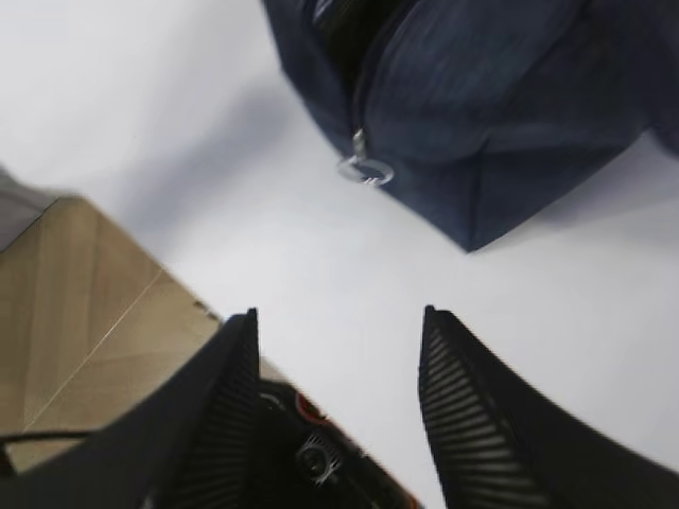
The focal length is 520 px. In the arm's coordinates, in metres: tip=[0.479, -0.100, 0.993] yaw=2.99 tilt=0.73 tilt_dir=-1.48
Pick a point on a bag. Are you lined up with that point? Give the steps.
Bag: pixel (477, 108)
Spot straight below the gripper: (402, 365)
Offset right in the image ≈ 0.041 m
Offset up in the image ≈ 0.081 m
Image right, in the arm's axes = (cos(yaw), sin(yaw)) = (cos(2.99), sin(2.99)) = (-0.989, 0.151)
Image up, in the arm's axes = (-sin(yaw), cos(yaw)) = (-0.151, -0.989)
Move = offset right · image right + offset up · image up = 0.041 · (-0.989, 0.151) + 0.081 · (-0.151, -0.989) = (-0.053, -0.074) m
Target = tip + move = (0.479, -0.100) + (-0.053, -0.074) = (0.426, -0.174) m
Length of the move = √((-0.053)² + (-0.074)²) = 0.091 m
Lined up (within 0.02 m)? 0.091 ≥ 0.02, so no
